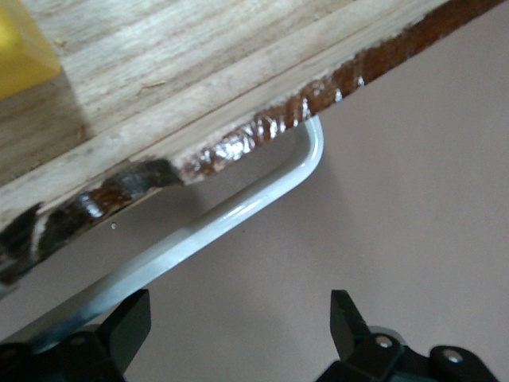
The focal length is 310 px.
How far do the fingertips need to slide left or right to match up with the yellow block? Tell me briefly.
Around 2.8 inches left.

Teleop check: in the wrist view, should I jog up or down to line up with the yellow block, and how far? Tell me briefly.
You need 4.5 inches up.

